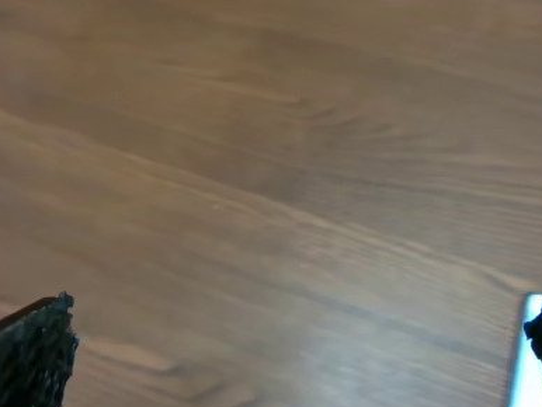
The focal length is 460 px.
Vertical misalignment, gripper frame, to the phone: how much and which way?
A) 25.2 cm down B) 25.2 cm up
A

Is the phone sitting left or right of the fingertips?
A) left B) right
B

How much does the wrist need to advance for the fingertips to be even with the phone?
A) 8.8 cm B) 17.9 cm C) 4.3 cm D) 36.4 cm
B

